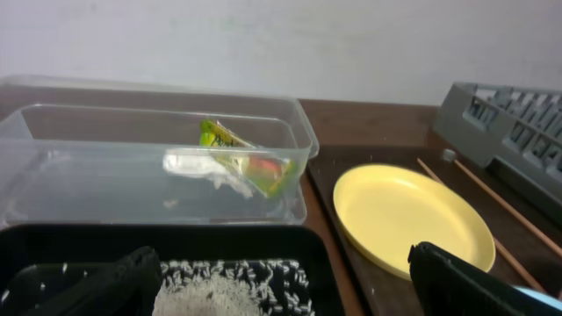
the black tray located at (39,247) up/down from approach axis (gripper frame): Down: 0.10 m.
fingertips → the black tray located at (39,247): 0.25 m.
